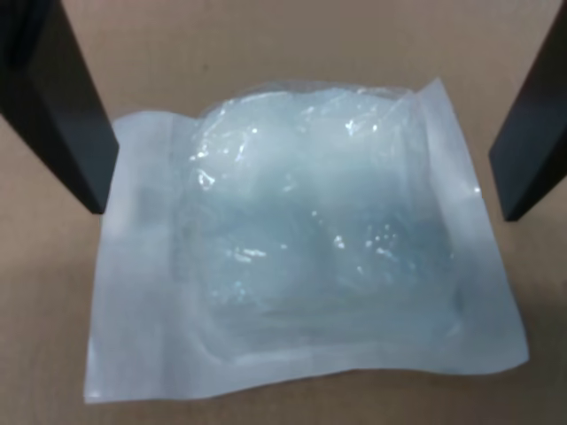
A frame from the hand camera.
Report the depth value at the point at (14, 197). Use centimetres.
Roughly 13.7 cm
Point to a packet, then give the depth in centimetres.
(301, 240), 10.3 cm
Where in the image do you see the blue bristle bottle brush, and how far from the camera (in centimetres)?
I can't spot any blue bristle bottle brush.
